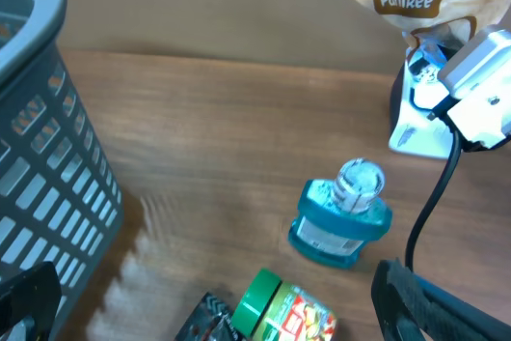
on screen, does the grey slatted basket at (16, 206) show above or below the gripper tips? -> The grey slatted basket at (16, 206) appears above the gripper tips in the frame.
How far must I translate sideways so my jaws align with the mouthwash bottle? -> 105mm to the right, approximately.
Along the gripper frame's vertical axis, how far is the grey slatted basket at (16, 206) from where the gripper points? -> The gripper's vertical error to the grey slatted basket at (16, 206), expressed in its own frame, is 48mm down.
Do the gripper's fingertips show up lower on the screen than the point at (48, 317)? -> No.
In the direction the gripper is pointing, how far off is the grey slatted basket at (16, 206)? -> About 113mm.
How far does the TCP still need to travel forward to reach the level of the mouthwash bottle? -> I'd say 141mm.
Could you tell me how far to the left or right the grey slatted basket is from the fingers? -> Roughly 141mm to the left for the grey slatted basket.
